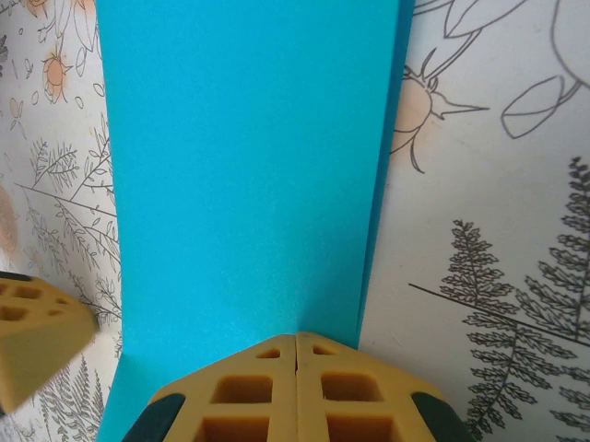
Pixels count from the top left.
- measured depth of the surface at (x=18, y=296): 15.8 cm.
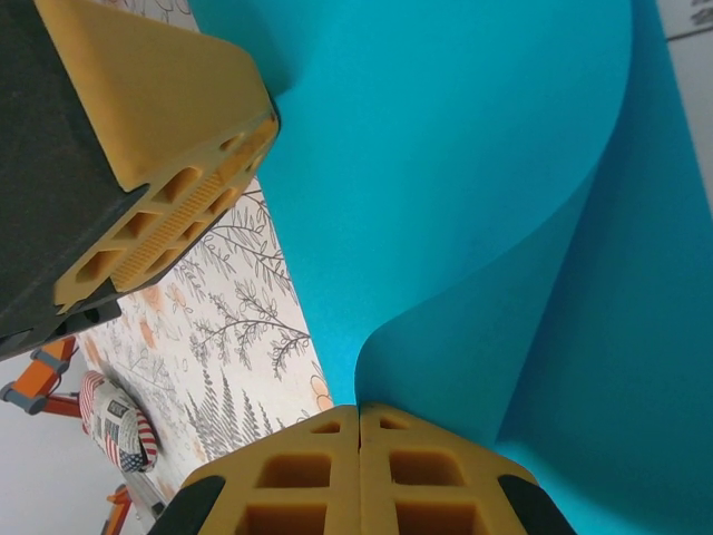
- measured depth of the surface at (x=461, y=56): 6.8 cm.
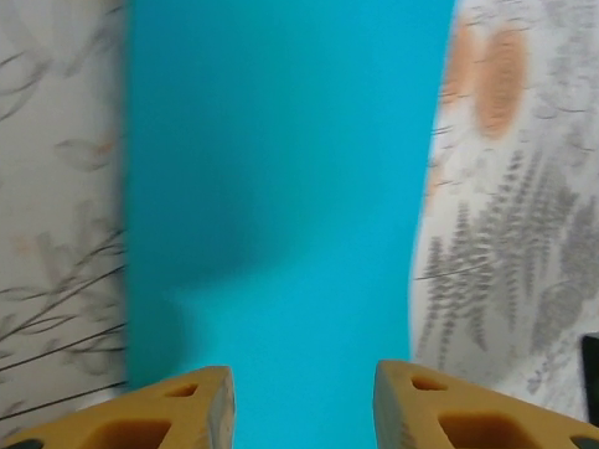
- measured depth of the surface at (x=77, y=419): 7.1 cm.
